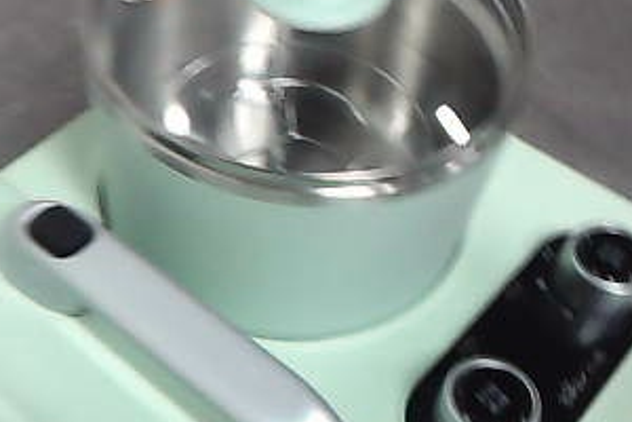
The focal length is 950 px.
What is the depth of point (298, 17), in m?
0.315
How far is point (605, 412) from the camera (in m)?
0.349
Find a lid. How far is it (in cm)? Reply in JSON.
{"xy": [302, 15], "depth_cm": 31.5}
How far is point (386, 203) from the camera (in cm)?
30.3
